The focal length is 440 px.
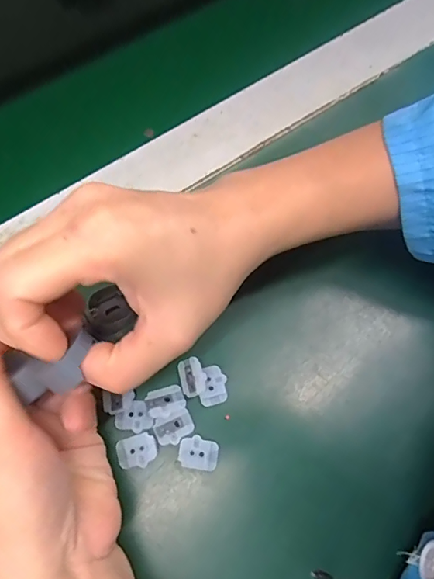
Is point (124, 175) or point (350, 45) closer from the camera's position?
point (124, 175)

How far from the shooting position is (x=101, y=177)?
30.6cm

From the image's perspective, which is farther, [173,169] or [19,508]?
[173,169]

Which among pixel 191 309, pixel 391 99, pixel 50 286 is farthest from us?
pixel 391 99

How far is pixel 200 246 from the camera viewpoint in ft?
0.57

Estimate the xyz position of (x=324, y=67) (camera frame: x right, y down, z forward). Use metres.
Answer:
(0.084, -0.173, 0.344)

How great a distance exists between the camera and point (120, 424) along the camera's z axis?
0.25 metres

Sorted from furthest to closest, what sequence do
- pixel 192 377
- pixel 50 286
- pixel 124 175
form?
pixel 124 175
pixel 192 377
pixel 50 286

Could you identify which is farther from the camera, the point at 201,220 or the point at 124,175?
the point at 124,175

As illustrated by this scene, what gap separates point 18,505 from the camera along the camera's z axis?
0.17 m

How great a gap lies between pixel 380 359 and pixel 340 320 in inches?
1.31

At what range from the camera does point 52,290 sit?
151mm

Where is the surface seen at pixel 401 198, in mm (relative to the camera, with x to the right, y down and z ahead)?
(95, -47, 226)

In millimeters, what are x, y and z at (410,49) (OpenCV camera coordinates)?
(172, -213, 392)

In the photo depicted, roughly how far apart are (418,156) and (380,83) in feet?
0.51

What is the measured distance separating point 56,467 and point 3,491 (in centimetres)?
2.2

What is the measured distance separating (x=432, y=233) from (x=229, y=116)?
170mm

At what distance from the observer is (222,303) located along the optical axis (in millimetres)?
188

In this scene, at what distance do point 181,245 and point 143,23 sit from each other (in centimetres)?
109.5

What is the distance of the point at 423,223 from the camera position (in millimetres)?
234

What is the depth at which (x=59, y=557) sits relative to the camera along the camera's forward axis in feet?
0.57

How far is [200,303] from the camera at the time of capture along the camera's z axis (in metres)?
0.18

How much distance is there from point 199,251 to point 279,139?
0.18m
